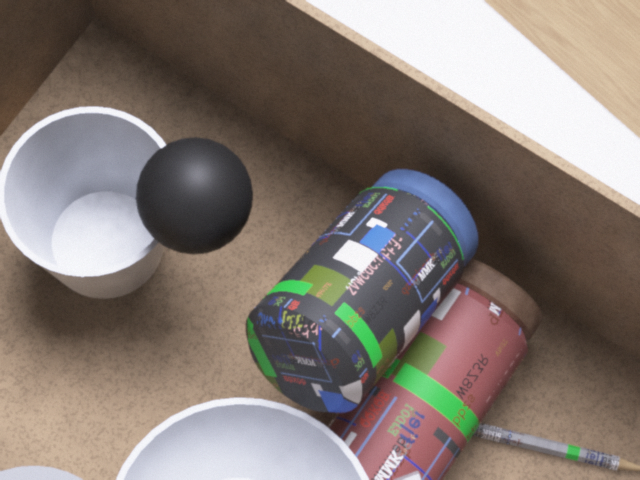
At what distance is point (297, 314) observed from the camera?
770 millimetres

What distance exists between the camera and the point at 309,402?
2.634 feet

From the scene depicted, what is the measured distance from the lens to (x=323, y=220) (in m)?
0.936

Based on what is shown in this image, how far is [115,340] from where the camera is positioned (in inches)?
35.89

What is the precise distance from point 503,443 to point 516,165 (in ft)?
0.574

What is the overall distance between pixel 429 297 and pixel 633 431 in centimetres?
16.3

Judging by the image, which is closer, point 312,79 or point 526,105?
point 312,79

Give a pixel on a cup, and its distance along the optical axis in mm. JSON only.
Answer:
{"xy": [82, 200], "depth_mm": 933}

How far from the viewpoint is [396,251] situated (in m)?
0.799

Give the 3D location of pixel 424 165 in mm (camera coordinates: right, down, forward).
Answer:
(53, -38, 863)

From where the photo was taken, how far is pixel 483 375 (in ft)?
2.765

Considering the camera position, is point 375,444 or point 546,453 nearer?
point 375,444

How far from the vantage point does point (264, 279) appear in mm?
924

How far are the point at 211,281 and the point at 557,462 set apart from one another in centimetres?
20.9

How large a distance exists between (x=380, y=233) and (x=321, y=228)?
134 mm

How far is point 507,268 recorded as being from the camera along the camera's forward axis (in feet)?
3.008

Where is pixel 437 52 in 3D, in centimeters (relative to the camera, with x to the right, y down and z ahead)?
(6.7, -10.7, 97.3)

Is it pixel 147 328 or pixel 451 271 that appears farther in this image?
pixel 147 328
